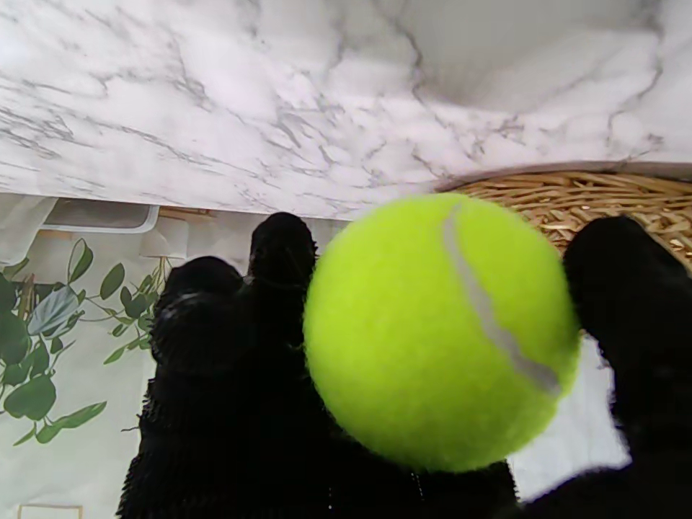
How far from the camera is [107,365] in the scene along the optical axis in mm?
625

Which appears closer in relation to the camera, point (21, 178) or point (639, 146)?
point (639, 146)

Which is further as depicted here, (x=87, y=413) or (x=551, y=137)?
(x=87, y=413)

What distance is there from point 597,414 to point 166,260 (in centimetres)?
83.5

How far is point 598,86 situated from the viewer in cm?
12.8

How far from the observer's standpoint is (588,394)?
28.83 inches

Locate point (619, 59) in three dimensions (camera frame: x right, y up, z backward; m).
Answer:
(0.081, 0.059, -0.112)

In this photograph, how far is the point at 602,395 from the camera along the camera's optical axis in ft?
2.428

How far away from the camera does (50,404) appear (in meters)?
0.610

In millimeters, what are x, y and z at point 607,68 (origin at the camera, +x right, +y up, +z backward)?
(81, 59, -117)

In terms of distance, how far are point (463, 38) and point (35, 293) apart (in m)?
0.744

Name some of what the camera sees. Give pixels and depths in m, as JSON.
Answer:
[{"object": "ball", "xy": [438, 329], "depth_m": 0.075}]

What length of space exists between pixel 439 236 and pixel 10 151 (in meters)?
0.321

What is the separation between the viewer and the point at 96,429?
0.609 metres

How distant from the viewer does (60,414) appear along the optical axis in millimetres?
609

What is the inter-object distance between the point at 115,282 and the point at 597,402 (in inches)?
35.18

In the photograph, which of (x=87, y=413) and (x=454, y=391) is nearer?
(x=454, y=391)

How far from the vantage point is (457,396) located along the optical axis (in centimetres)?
7.4
